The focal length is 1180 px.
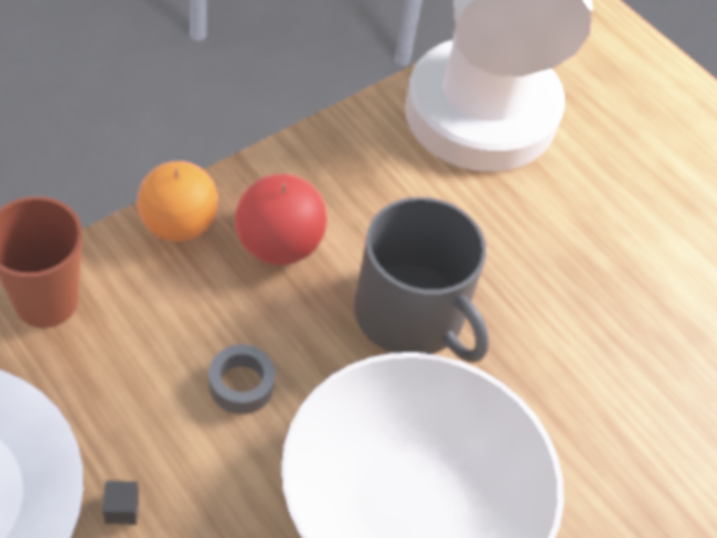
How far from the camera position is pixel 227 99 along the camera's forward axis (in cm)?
209.0

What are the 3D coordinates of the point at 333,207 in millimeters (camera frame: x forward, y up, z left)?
(969, 50, 20)

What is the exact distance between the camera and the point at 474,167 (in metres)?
1.00

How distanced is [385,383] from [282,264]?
0.13 meters

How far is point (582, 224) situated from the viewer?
985 mm

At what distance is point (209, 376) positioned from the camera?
2.774 ft

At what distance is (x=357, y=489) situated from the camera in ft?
2.71

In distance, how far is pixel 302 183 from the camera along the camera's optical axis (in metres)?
0.90

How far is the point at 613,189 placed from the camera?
3.312 ft

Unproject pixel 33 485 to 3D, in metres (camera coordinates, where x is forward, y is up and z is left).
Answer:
(0.794, -0.150, 0.224)

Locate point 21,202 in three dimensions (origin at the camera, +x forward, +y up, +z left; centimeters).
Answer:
(83.6, 4.9, 24.5)

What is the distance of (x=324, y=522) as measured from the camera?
2.609ft

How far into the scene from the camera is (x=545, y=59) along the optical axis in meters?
0.91
